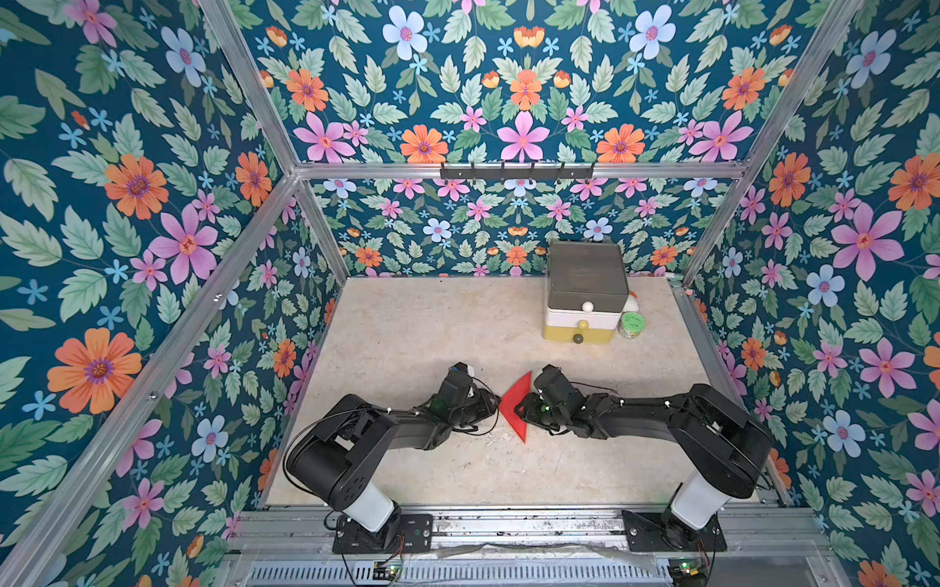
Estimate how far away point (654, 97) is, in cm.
82.3
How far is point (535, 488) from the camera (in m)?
0.812
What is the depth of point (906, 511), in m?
0.605
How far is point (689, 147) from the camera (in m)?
0.919
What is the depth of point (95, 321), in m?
0.511
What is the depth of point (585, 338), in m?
1.031
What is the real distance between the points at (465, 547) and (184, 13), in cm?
114.2
